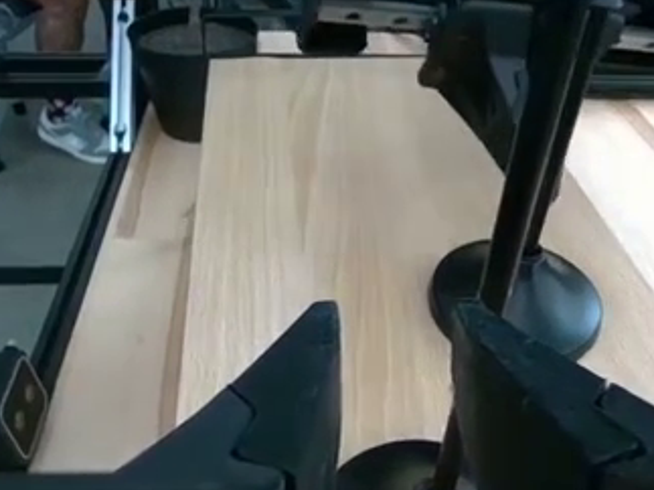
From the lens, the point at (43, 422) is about 14.7 in away.
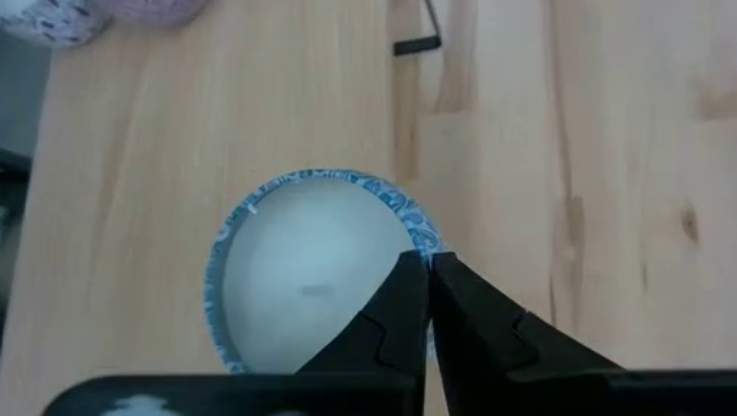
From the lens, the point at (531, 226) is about 12.1 in away.
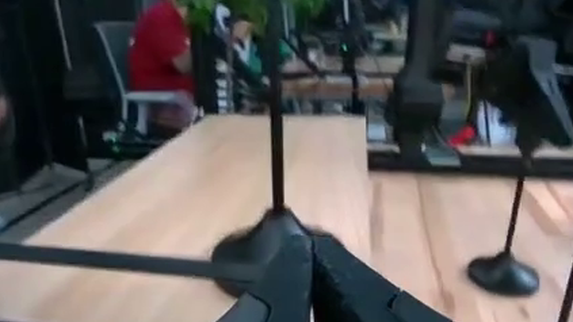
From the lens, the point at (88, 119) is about 33.4 in away.
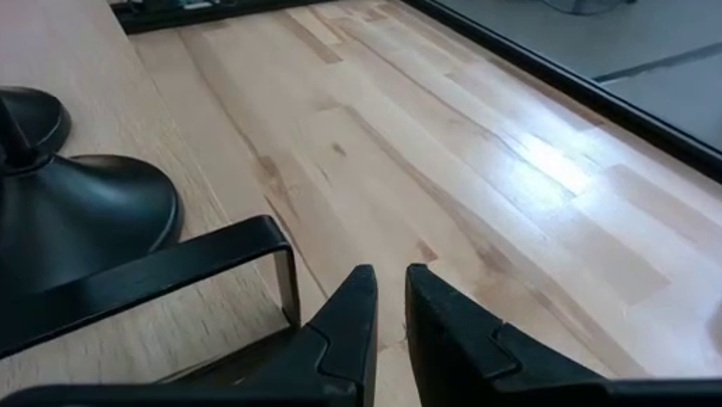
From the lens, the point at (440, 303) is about 3.3 in away.
